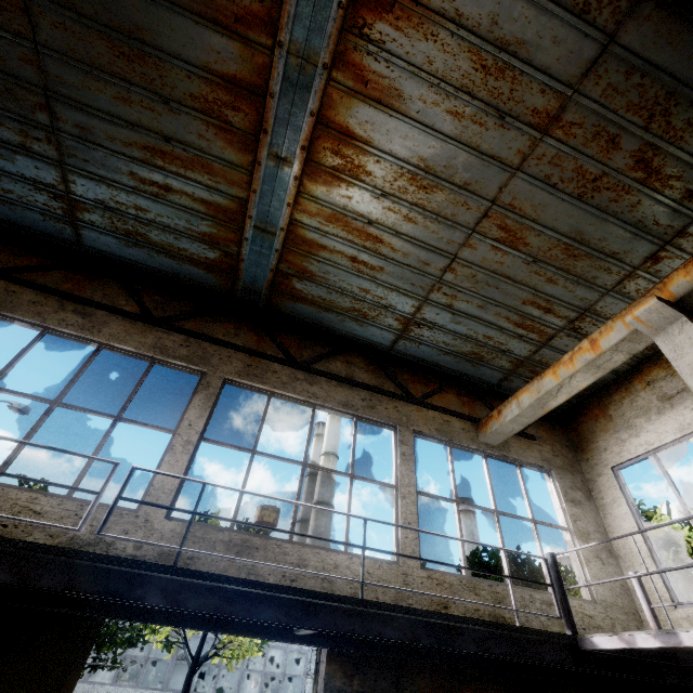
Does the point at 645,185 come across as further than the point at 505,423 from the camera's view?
No

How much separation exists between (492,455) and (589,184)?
568 cm

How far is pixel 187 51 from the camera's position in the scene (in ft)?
15.9

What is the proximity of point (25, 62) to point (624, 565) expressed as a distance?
13.7 m

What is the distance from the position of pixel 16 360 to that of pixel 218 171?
14.9ft

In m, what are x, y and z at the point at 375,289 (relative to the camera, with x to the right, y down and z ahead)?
(0.62, -1.23, 7.48)

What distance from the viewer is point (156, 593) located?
261cm

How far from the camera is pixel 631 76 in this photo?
4602mm

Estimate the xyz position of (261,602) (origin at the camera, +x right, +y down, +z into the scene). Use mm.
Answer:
(-686, 2067, 2797)

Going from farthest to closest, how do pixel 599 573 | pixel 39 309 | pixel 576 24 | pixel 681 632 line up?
pixel 599 573 > pixel 39 309 > pixel 576 24 > pixel 681 632

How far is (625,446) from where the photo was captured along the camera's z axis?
25.8 feet

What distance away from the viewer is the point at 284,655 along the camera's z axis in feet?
99.6

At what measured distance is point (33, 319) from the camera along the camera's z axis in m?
6.09

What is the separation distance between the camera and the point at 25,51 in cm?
498

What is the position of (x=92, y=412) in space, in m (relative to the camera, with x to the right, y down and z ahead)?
(-4.07, 1.05, 5.55)

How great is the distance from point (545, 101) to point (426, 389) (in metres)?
5.83

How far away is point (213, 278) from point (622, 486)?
1020 centimetres

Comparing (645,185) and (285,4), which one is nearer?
(285,4)

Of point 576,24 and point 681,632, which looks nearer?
point 681,632

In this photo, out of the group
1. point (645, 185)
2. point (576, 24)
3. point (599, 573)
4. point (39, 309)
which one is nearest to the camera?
point (576, 24)

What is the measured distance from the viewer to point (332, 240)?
6773mm

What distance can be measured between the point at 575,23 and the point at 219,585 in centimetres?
722

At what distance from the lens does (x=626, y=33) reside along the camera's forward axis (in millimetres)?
4320
